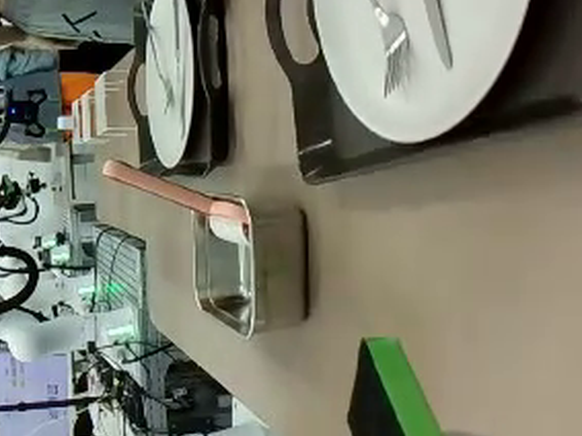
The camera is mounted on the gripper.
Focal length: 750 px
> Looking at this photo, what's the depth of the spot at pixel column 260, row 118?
Approximately 750 millimetres
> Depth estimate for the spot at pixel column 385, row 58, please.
Approximately 498 millimetres
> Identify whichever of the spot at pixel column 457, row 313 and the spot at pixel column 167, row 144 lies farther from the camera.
The spot at pixel column 167, row 144
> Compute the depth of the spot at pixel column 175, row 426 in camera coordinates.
Approximately 2239 millimetres
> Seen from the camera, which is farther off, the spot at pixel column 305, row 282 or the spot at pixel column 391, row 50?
The spot at pixel column 305, row 282
